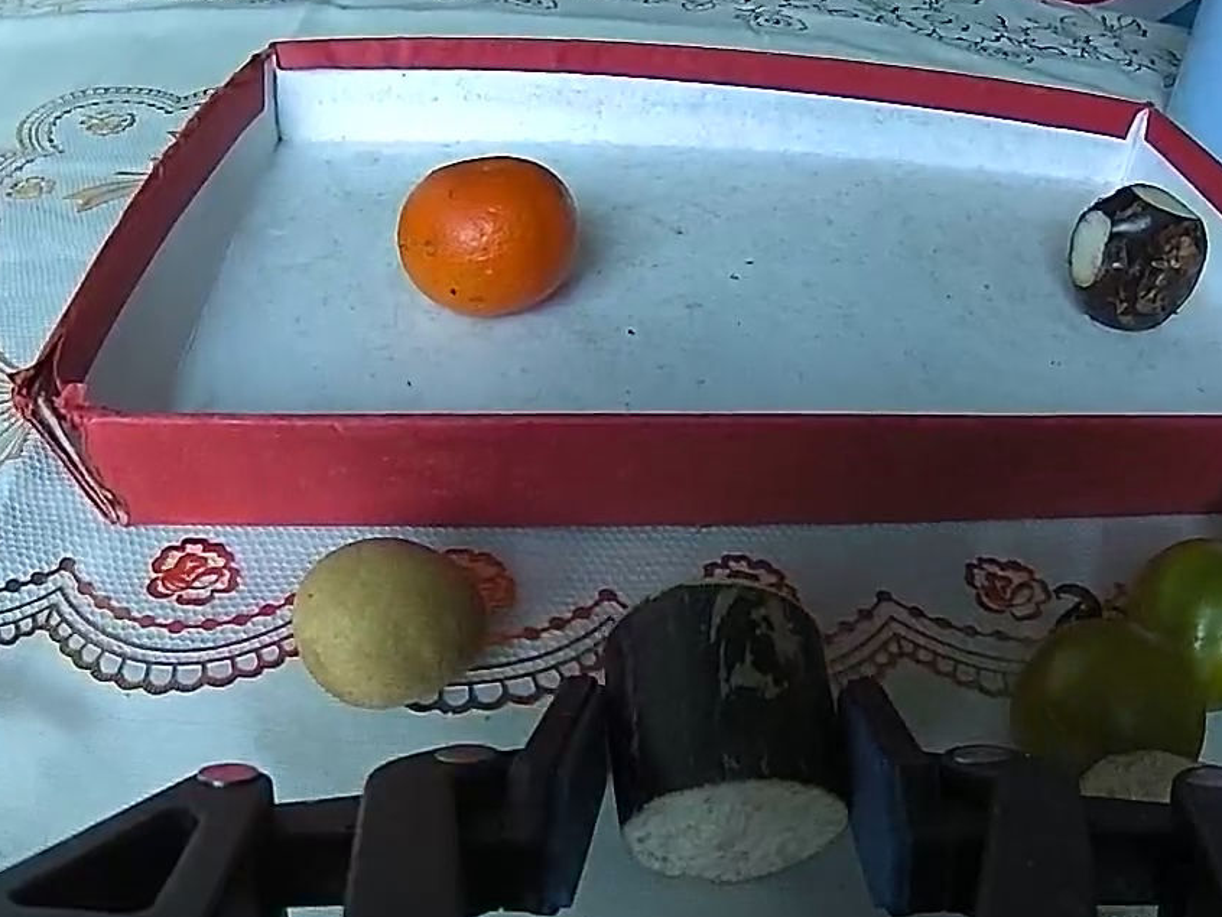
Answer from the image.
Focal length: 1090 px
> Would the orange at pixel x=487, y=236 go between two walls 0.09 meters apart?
Yep
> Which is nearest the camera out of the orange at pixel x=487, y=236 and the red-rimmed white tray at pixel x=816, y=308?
orange
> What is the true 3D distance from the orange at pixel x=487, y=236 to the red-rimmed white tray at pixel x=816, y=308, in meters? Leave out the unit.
0.091
